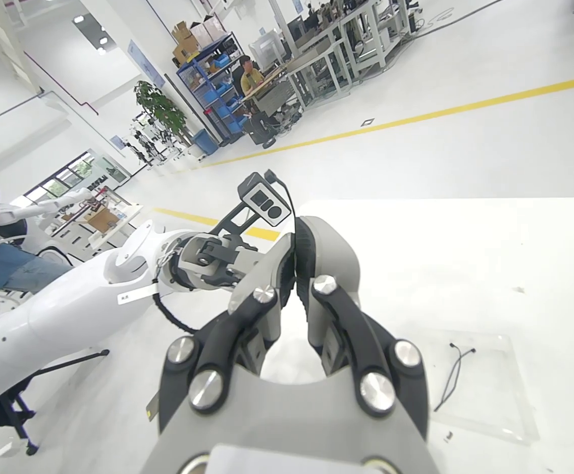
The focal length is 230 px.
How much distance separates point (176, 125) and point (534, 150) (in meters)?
5.69

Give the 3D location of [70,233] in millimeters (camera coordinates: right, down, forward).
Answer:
(-2629, -52, 2829)

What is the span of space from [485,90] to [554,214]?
211.3 cm

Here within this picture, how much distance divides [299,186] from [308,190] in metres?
0.19

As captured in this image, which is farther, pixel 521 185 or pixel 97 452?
pixel 97 452

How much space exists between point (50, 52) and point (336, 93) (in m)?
6.11

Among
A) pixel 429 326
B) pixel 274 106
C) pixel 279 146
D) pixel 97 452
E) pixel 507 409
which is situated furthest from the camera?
pixel 274 106

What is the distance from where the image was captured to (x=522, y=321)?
27.4cm

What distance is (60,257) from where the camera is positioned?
7.441 feet

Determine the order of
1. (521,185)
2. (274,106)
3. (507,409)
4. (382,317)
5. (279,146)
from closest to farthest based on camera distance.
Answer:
(507,409), (382,317), (521,185), (279,146), (274,106)

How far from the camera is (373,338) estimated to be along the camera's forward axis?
0.07m

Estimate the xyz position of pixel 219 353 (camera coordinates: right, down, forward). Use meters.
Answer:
(-0.019, 0.034, 0.067)

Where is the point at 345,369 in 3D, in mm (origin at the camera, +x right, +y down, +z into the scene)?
(17, 37, 64)

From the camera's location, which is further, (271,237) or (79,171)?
(79,171)

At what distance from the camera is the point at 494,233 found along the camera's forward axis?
35.2cm

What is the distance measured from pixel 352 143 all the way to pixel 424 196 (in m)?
1.16

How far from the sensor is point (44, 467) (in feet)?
5.12

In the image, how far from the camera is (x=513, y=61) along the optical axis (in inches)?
68.13

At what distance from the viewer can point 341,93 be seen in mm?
3359

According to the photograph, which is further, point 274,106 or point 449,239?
point 274,106

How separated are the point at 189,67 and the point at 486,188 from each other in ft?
17.08

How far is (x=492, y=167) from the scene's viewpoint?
4.030 ft

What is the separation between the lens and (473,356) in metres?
0.28
